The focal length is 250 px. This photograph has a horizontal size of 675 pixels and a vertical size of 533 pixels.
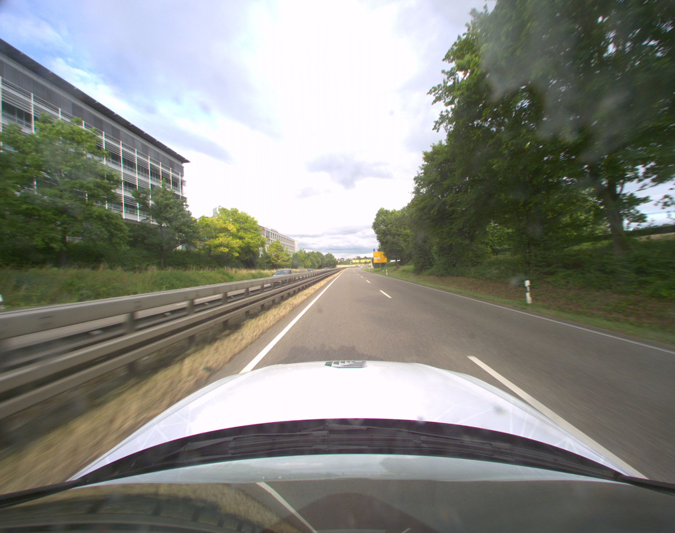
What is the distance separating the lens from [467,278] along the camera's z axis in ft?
71.2

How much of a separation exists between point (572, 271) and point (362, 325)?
12653mm

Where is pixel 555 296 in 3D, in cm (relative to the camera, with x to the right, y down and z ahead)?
(1010, 145, 1194)

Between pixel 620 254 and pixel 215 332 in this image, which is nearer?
pixel 215 332

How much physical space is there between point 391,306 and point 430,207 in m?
16.3

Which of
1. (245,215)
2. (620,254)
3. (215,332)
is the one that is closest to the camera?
(215,332)

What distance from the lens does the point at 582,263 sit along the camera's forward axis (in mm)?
13067

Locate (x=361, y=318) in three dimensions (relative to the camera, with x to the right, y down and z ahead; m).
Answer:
(0.57, 1.53, 7.34)

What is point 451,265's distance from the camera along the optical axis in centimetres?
2533

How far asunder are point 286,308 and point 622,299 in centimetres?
1219

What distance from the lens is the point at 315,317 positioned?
7.65m

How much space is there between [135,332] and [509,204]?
1844 centimetres

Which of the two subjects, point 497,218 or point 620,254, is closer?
point 620,254

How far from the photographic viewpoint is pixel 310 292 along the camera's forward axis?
14284 millimetres

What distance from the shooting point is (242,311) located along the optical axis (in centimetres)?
613

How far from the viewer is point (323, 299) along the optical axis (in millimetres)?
11771

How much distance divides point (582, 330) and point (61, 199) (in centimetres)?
3395

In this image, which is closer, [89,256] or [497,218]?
[497,218]

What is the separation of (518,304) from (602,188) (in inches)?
231

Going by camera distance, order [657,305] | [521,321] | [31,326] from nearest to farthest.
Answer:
[31,326] → [521,321] → [657,305]

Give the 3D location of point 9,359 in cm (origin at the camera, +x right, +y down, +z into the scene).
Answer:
(-336, 95, 256)

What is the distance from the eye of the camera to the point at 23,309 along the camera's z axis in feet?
8.05

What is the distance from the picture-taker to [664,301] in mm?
8079
